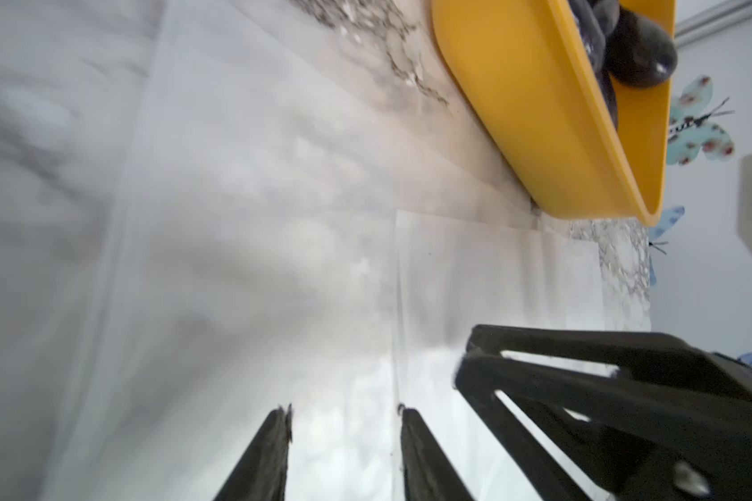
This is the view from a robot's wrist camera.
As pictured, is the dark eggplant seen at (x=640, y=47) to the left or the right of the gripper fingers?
right
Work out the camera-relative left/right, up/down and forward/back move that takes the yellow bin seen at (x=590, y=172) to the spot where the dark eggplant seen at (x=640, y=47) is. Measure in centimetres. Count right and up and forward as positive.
[+10.4, +12.4, +6.9]
